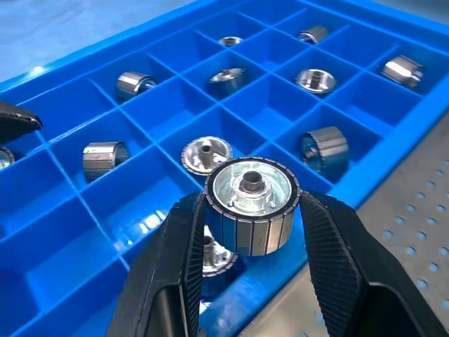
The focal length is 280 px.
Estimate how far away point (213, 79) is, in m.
0.248
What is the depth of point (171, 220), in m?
0.076
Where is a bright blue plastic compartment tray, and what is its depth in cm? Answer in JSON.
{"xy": [74, 234], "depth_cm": 18.2}
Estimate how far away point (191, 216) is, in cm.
7.8
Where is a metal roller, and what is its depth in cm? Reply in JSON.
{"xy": [251, 192], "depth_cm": 9.9}
